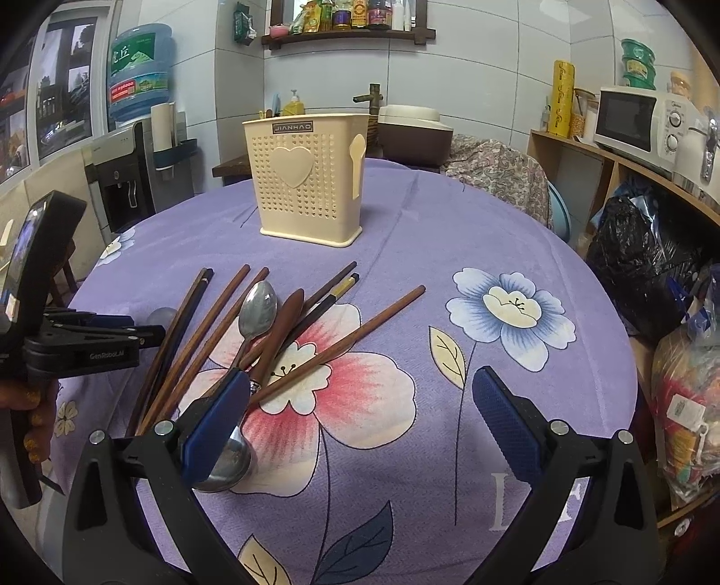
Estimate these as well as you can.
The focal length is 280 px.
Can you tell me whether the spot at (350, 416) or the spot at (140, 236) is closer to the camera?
the spot at (350, 416)
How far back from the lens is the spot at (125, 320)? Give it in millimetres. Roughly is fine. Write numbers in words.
one hundred ninety-one millimetres
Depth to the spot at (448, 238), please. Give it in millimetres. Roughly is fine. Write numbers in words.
three hundred fifty millimetres
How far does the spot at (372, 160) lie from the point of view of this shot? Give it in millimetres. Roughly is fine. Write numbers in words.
six hundred forty-four millimetres
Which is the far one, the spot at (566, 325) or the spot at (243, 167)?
the spot at (243, 167)
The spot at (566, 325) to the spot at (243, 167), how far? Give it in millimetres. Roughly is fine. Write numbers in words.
nine hundred sixty-eight millimetres
